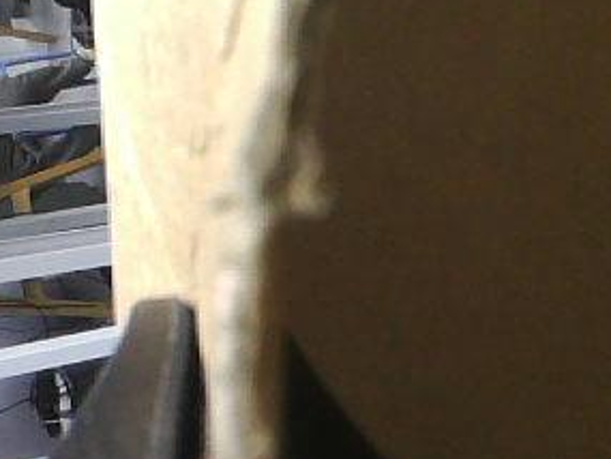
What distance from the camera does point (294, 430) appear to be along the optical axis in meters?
0.089

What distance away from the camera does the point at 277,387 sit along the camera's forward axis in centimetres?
9.6

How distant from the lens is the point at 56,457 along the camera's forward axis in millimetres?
85

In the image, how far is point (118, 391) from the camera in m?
0.095
